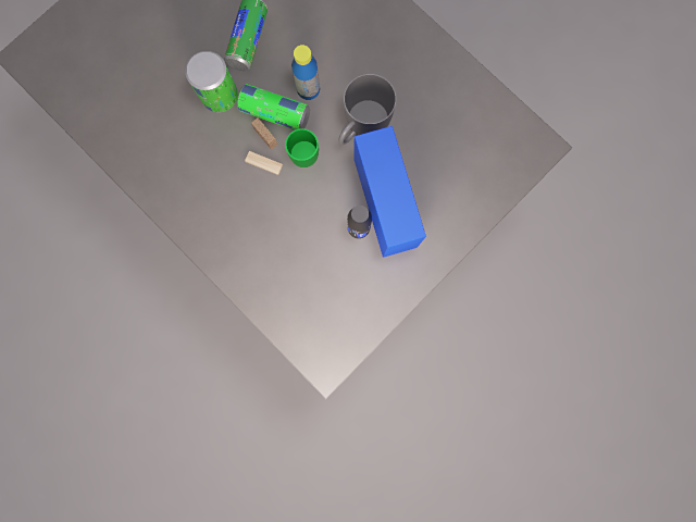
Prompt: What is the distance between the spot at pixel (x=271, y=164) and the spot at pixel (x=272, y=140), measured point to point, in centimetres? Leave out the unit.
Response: 4.7

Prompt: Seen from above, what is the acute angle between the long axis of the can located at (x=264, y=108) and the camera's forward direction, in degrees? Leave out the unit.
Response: 69

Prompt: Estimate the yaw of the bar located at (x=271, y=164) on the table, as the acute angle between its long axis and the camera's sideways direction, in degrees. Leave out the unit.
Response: 22

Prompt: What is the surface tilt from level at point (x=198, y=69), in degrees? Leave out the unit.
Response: 0

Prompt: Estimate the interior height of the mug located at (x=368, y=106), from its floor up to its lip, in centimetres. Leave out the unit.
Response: 9.6

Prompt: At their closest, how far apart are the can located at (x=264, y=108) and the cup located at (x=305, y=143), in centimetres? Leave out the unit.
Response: 0.8

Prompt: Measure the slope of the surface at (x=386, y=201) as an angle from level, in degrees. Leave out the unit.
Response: 0

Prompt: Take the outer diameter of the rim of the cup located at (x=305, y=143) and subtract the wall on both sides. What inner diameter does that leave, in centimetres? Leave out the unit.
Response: 5.6

